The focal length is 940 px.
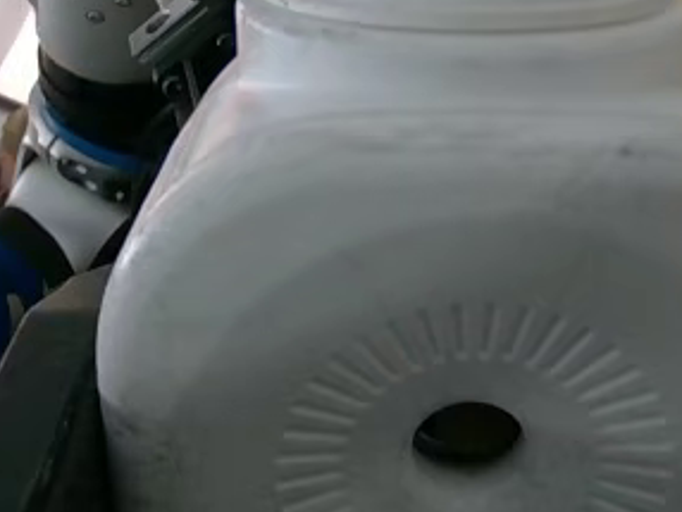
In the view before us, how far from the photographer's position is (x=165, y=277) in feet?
0.21

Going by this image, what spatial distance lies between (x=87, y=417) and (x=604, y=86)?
0.147 ft

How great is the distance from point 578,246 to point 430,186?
1.1 cm

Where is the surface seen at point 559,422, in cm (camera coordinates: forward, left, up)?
(7.0, -1.6, -1.2)

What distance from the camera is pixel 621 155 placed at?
0.202ft

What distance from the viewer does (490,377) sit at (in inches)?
2.69

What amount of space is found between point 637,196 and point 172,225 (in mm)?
32

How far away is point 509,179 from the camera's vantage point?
62mm

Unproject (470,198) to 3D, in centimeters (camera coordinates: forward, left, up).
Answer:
(6.2, -0.9, 0.4)

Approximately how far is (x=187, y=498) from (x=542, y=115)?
38 mm

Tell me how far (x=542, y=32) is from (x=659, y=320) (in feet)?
0.07

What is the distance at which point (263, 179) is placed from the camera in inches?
2.48

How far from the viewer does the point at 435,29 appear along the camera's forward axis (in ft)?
0.21

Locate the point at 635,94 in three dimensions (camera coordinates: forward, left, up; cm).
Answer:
(6.5, -2.1, 1.1)

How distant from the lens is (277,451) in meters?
0.07

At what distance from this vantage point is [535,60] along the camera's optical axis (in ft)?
0.21

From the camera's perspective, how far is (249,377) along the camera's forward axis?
67mm
